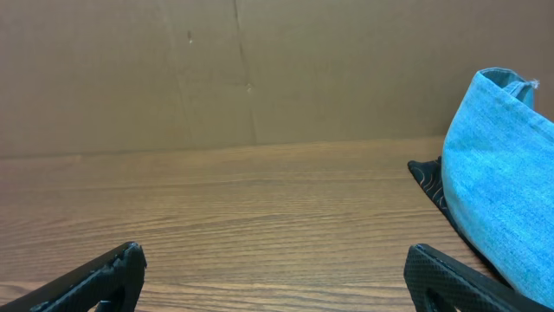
* **the denim at column 497, row 170 sideways distance from gripper:** 10.2 inches to the right
* **the denim at column 497, row 170 approach depth from fingertips:** 8.7 inches
